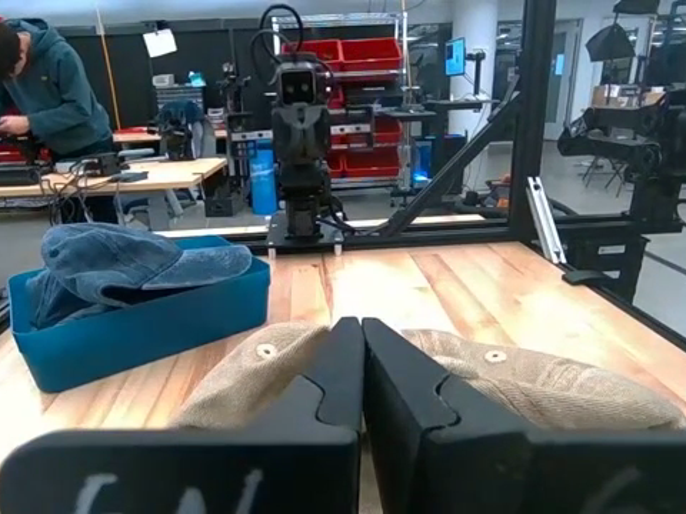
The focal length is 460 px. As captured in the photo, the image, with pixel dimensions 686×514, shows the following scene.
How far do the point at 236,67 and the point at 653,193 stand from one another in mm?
4770

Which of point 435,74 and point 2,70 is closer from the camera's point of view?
point 2,70

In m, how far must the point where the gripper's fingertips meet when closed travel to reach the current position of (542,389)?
0.084

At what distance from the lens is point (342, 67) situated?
4.653 meters

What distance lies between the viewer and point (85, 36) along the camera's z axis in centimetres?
474.8

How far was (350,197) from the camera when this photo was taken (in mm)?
4676

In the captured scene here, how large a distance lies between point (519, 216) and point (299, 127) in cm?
43.4

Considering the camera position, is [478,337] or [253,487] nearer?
[253,487]

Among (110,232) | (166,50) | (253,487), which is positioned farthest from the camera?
(166,50)

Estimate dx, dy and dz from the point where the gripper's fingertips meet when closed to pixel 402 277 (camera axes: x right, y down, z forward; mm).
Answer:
(79, 9, 553)

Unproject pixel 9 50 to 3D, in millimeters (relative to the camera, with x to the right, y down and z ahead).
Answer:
(-1515, -939, 2014)

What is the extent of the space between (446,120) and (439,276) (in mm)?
3915

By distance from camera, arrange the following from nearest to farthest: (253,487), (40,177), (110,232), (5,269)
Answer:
(253,487) < (110,232) < (40,177) < (5,269)

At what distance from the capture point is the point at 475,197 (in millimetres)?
2730

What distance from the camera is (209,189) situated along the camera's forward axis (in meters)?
2.250

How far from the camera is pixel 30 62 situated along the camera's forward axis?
214.4 cm

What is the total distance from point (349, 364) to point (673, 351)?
50.8cm

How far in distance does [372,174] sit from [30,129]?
9.988ft

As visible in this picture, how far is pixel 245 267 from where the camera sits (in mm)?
510

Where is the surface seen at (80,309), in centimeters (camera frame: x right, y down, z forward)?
(-25.9, 5.1, 44.2)

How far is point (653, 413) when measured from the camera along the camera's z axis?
155 mm

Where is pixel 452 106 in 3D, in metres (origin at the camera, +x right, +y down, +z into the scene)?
(0.956, -1.326, 4.126)

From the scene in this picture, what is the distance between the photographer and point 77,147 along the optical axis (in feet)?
7.971

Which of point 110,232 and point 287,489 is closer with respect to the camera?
point 287,489

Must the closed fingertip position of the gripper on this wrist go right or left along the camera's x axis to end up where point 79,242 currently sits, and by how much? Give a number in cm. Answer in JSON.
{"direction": "left", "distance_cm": 25.5}

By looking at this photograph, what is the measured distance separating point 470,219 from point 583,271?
0.864 feet

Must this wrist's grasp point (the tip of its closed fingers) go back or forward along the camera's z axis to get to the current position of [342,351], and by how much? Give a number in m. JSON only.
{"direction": "back", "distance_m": 0.025}
